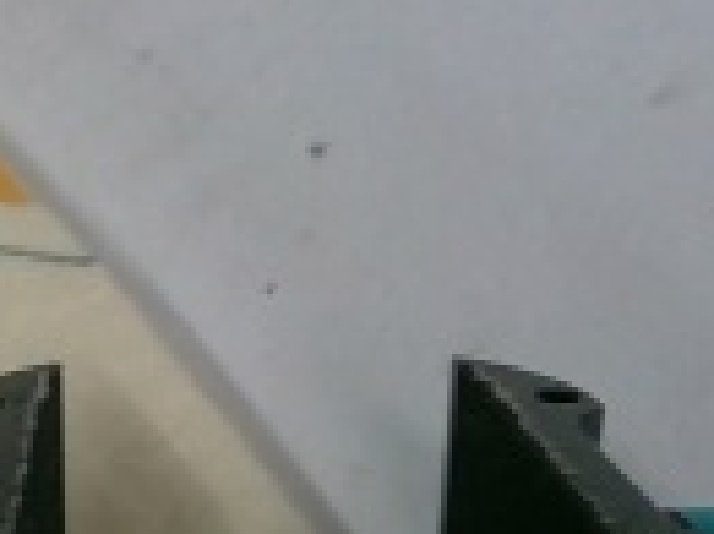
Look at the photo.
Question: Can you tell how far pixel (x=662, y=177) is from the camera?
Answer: 0.133 meters from the camera.

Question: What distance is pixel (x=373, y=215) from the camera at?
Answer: It's about 0.134 meters away.

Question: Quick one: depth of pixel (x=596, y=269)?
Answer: It's 0.128 meters away.

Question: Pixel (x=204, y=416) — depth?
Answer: Estimated at 0.120 meters.

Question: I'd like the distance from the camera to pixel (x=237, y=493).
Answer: About 0.112 meters.

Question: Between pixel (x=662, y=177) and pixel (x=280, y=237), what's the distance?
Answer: I'd say 0.040 meters.

